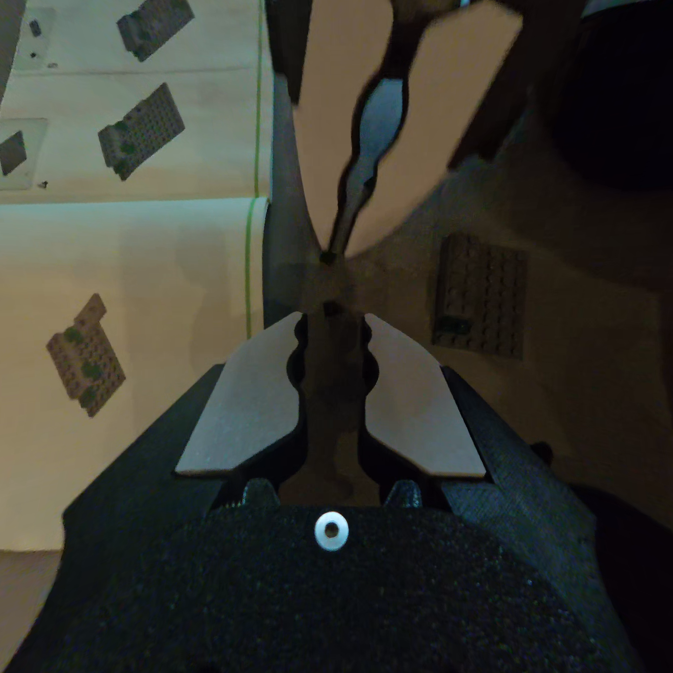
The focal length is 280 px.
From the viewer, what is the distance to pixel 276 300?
166 millimetres

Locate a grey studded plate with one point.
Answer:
(484, 291)

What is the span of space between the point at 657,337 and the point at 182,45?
35.6 cm

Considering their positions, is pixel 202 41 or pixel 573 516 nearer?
pixel 573 516

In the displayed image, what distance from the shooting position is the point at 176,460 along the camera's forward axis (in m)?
0.064

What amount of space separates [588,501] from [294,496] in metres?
0.145

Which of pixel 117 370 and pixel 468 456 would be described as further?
pixel 117 370

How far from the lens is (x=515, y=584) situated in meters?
0.043

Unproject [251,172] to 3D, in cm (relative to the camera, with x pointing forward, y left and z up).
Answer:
(17.6, 5.3, 10.2)

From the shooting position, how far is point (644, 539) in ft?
0.423

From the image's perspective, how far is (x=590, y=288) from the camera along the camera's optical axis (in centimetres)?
16.7

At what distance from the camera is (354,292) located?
6.58 inches

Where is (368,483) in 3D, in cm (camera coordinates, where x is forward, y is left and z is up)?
(14.8, -1.7, -7.7)

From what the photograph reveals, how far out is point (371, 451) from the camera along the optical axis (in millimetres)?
71

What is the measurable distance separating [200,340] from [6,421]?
0.106 metres

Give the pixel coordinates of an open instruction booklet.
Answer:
(127, 255)

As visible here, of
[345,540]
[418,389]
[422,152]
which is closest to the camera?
[345,540]

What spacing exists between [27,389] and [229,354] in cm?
10.4

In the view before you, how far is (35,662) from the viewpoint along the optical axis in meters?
0.038
